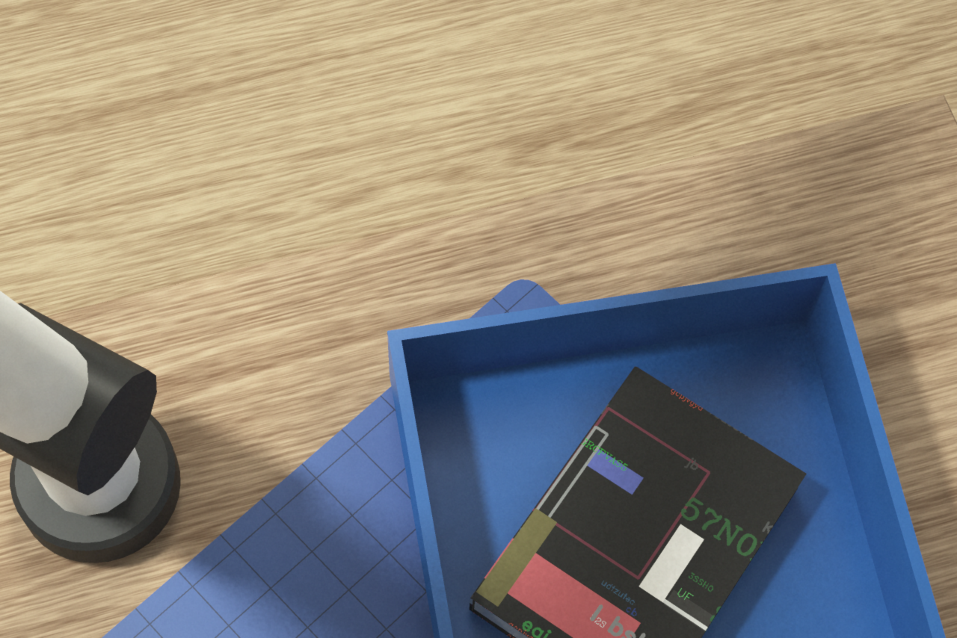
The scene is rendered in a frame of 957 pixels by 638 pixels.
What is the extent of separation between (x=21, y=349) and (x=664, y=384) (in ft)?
1.502

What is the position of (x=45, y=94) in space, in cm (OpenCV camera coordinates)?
(-55.0, -28.5, 218.9)

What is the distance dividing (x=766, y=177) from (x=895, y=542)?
0.995 feet

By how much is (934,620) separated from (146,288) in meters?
1.257

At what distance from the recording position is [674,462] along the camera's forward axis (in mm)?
1126

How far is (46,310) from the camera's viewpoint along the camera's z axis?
2064mm

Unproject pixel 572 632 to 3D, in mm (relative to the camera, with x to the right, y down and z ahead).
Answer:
(59, 196, 1077)

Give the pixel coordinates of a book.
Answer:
[639,525]

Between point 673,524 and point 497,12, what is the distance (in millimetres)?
1273

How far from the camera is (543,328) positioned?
3.719 feet

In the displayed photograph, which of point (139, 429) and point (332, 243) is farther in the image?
point (332, 243)

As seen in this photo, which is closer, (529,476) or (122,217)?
(529,476)

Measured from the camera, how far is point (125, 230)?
2112mm

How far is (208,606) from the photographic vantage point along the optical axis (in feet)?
3.642

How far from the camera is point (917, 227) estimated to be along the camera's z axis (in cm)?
124.1

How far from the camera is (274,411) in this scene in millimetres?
1169

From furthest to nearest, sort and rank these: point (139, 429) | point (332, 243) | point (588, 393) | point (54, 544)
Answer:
point (332, 243) > point (588, 393) > point (54, 544) > point (139, 429)

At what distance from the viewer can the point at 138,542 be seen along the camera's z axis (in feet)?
3.645
